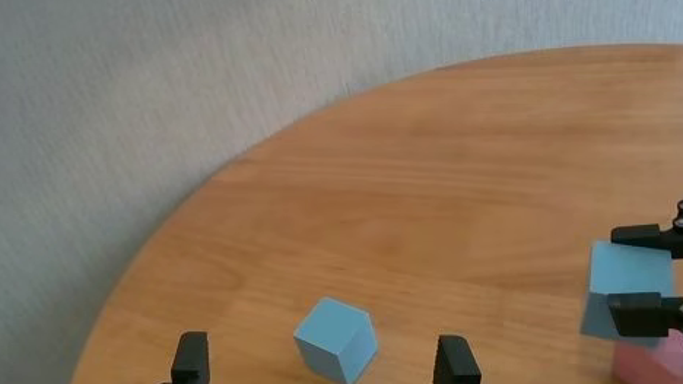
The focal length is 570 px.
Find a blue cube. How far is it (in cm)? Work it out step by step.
Pixel: (337, 342)
Edge pixels: (304, 320), (370, 360)
Apparent size = sqrt((370 - 304)^2 + (360 - 320)^2) = 77 px
Real size ≈ 4.2 cm
Distance from the camera = focal length * real size / apparent size = 570 * 4.2 / 77 = 31.1 cm
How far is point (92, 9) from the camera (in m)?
0.425
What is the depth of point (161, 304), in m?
0.404
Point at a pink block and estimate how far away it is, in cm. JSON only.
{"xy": [664, 374], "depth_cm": 23.8}
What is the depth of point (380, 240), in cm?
39.3
